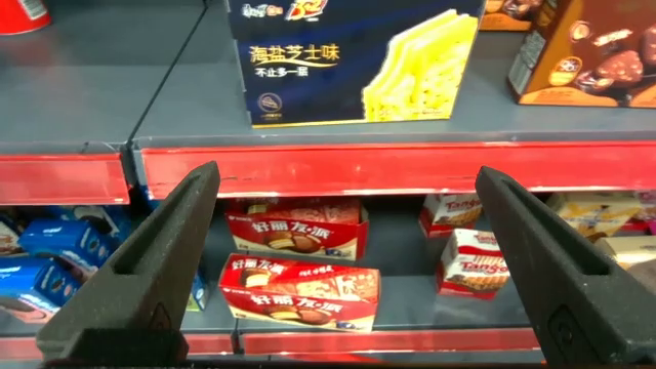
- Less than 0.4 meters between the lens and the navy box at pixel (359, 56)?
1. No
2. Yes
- 2
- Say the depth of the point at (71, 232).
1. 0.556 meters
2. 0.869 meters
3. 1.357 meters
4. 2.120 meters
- 1
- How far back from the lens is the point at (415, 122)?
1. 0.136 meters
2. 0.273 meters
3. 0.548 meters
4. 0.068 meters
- 2
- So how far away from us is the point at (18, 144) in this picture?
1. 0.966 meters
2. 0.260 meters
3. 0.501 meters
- 2
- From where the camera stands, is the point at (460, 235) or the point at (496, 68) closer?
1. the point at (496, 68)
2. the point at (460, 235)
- 1
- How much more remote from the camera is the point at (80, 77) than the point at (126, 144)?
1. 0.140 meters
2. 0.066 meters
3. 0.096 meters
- 2
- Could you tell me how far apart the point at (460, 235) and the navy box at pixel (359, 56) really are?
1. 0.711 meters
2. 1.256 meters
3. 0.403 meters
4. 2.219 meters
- 3
